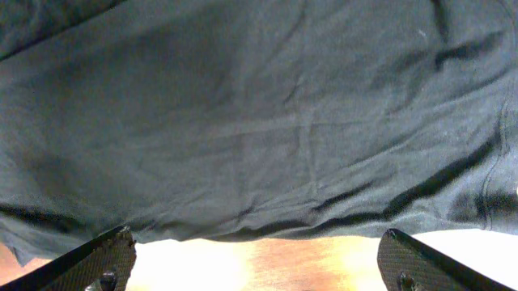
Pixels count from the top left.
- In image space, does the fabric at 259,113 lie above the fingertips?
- Yes.
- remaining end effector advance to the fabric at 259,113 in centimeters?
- 15.9 cm.
